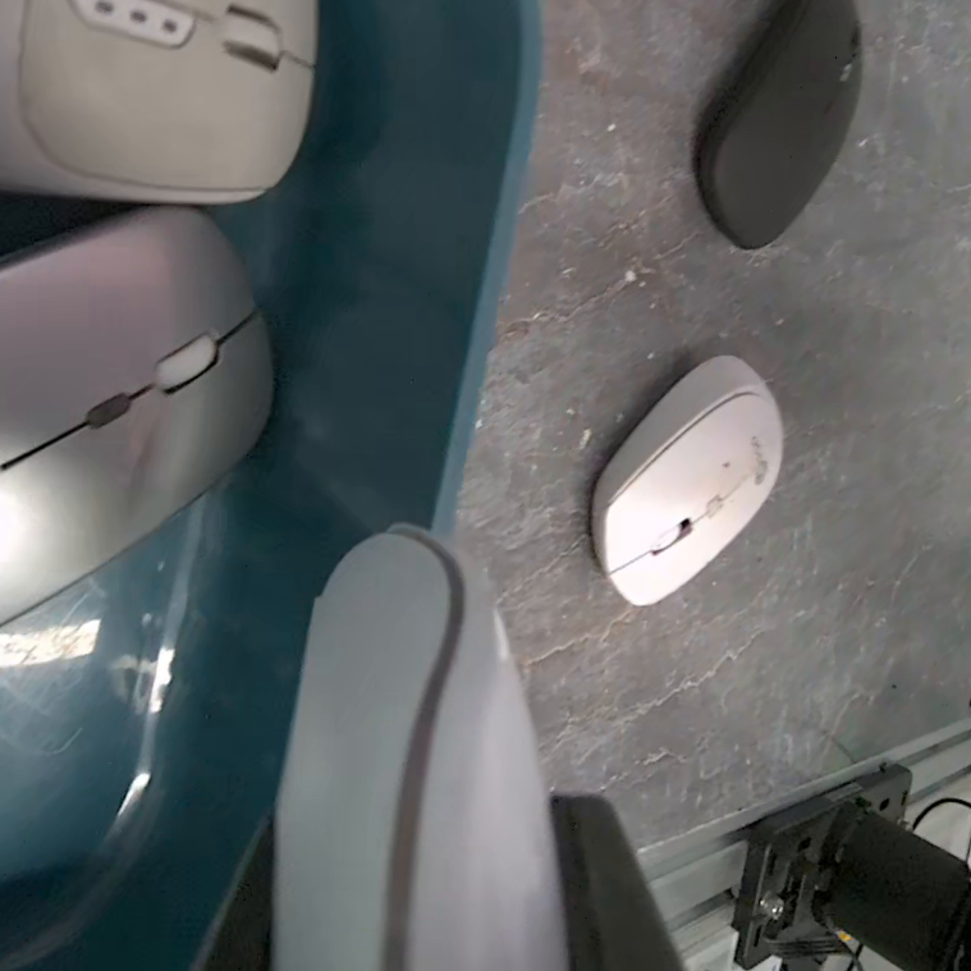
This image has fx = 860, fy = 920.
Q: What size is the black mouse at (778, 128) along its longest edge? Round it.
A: 10 centimetres
